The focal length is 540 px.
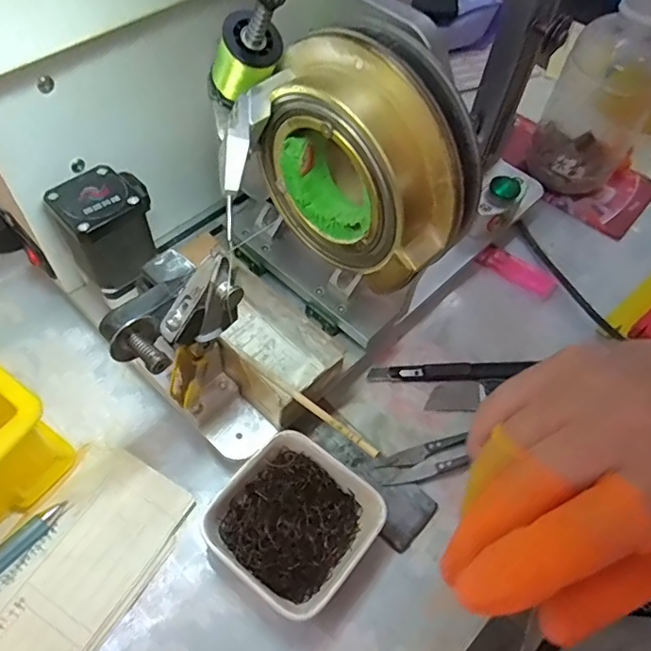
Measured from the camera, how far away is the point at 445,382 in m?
0.366

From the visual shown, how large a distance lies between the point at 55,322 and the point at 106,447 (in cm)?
11.1

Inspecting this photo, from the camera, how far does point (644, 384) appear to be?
0.162m

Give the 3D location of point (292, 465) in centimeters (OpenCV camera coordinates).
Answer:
(-1.9, 8.2, 31.0)

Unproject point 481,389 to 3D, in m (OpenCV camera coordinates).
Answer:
(0.106, 0.044, 0.366)

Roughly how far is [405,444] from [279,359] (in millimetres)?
98

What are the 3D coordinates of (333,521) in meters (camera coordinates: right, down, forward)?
(0.005, 0.110, 0.298)

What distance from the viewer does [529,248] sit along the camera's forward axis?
0.448 m

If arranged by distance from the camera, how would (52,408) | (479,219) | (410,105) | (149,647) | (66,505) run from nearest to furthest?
(410,105)
(149,647)
(66,505)
(52,408)
(479,219)

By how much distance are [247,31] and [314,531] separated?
0.248 m

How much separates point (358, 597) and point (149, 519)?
12.5 centimetres

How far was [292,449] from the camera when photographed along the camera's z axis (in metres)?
0.318

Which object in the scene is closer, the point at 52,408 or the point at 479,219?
the point at 52,408

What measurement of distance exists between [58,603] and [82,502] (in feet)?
0.174

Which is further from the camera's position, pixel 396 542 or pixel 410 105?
pixel 396 542

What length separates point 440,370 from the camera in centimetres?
36.8

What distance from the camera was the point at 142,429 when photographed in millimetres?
334

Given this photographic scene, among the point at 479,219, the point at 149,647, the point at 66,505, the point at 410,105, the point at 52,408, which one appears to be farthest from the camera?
the point at 479,219

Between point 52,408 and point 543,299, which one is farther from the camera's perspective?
point 543,299

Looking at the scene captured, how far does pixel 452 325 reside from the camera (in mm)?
400

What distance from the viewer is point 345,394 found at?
1.195 ft

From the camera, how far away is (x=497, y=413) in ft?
0.642

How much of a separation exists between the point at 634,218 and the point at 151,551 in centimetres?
45.4
